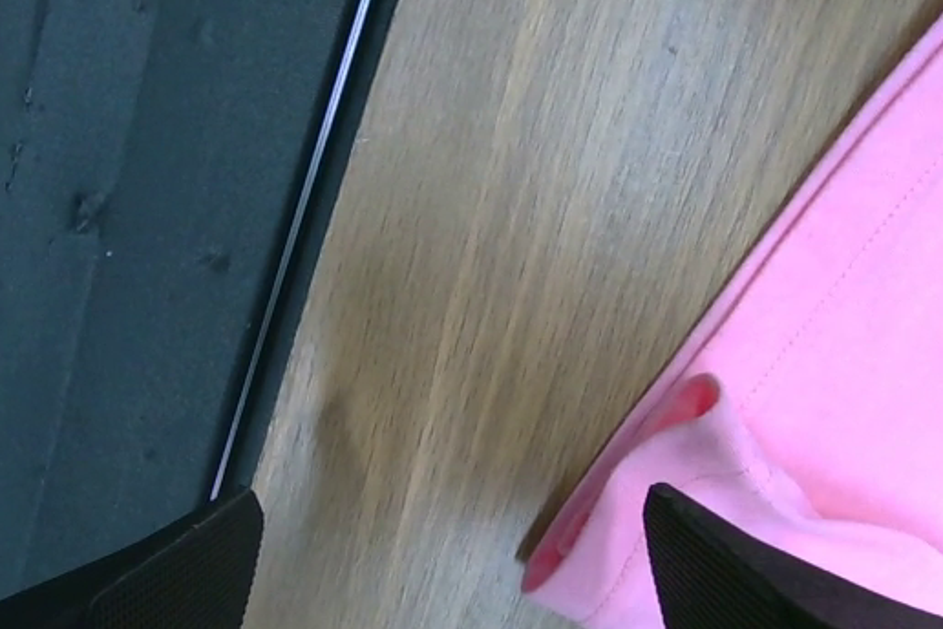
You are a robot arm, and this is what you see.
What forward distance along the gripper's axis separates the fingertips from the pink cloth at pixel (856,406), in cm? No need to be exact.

4 cm

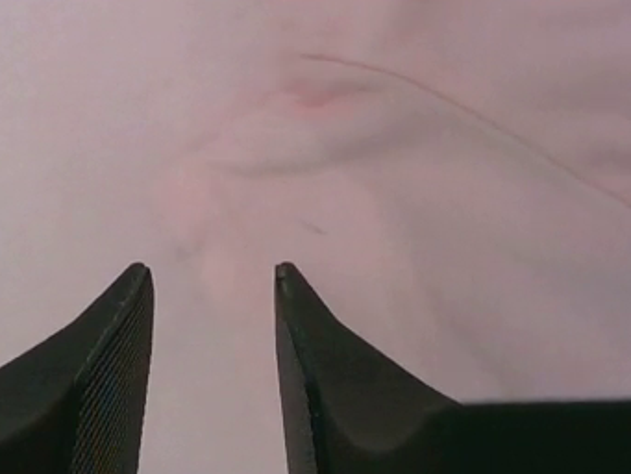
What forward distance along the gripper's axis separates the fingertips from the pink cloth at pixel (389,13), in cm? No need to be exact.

9 cm

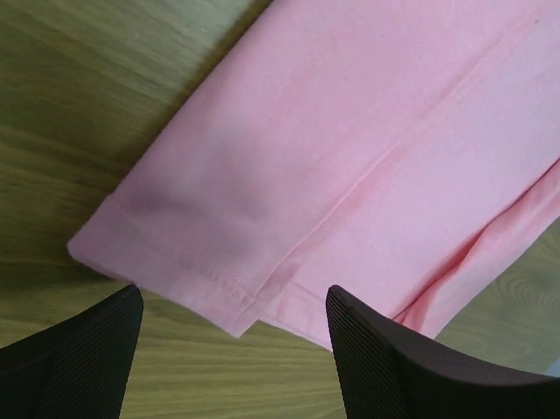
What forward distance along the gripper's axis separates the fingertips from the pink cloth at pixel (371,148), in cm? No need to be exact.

7 cm

